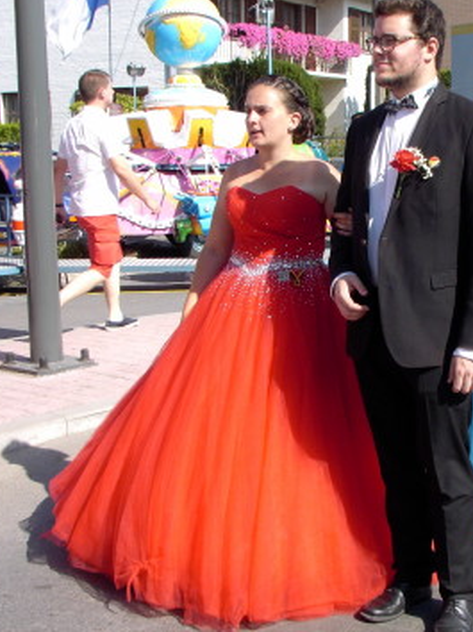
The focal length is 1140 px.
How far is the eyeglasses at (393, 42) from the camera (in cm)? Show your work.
Edge pixels: (369, 39), (418, 39)
Physical size ≈ 14.2 cm
Size in pixels = 418 − 369 = 49 px
Distance from the camera = focal length × physical size / size in pixels = 1140 × 14.2 / 49 = 330.4 cm
